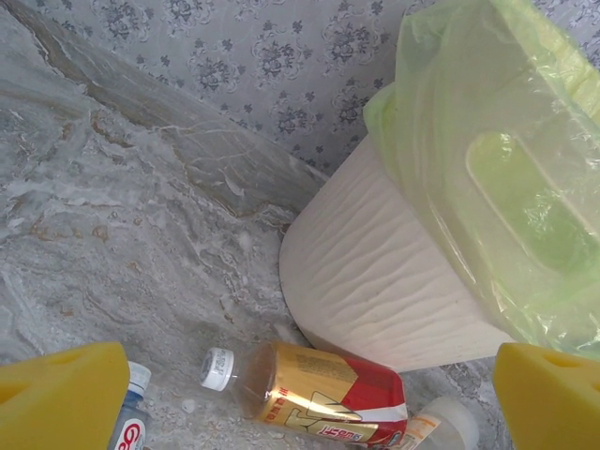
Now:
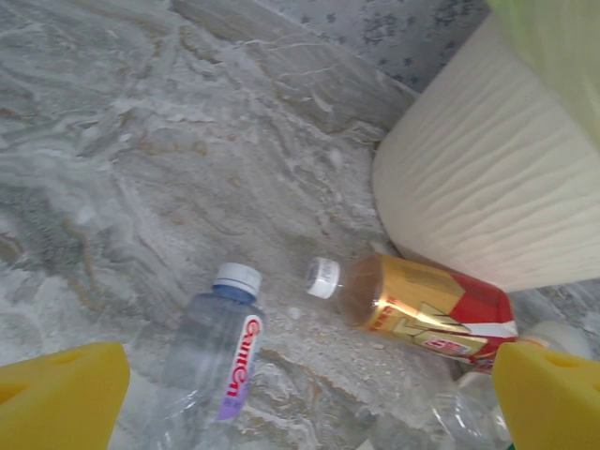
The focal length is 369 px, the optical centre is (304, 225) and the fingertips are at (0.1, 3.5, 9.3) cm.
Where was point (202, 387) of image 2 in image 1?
out of view
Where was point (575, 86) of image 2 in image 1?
[424, 206]
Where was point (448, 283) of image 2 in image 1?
[342, 369]
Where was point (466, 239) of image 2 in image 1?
[358, 326]
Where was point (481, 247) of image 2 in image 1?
[371, 334]
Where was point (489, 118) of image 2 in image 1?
[369, 221]
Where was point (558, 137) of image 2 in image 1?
[418, 245]
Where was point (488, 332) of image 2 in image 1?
[380, 417]
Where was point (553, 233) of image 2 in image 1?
[426, 325]
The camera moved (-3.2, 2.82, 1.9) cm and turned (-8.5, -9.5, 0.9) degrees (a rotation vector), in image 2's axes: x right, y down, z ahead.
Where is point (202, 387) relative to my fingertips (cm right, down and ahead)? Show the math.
Match in image 1: out of view, so can't triangulate
Estimated depth ≈ 23.2 cm
Right of the camera = (x - centre x) · depth / focal length = (202 - 304) · 23.2 / 369 = -6.4 cm
Down from the camera = (y - centre y) · depth / focal length = (387 - 225) · 23.2 / 369 = 10.2 cm
Offset = (right, down, depth) - fingertips = (-6.4, 10.2, 23.2) - (0.1, 3.5, 9.3) = (-6.5, 6.7, 13.9) cm
Between the fingers? no
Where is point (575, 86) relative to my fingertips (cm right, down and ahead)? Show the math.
Match in image 1: (424, 206)
Lens distortion: small
Without the rotation = (424, 206) rotated by (8.5, 9.5, -0.9) degrees = (499, 144)
Parallax in x = 499 - 575 = -76 px
Pixels from centre = 499 - 304 = 195 px
Depth = (focal length · move right - pixels from centre · move ahead) / parallax = (369 · (-3.2) - 195 · 1.9) / (-76) = (-1180.8 - 370.5) / (-76) = -1551.3 / (-76) = 20.4 cm
Right of the camera ≈ 15.2 cm
Down from the camera ≈ -7.8 cm
Offset = (right, down, depth) - fingertips = (15.2, -7.8, 20.4) - (0.1, 3.5, 9.3) = (15.1, -11.3, 11.1) cm
Between the fingers? no
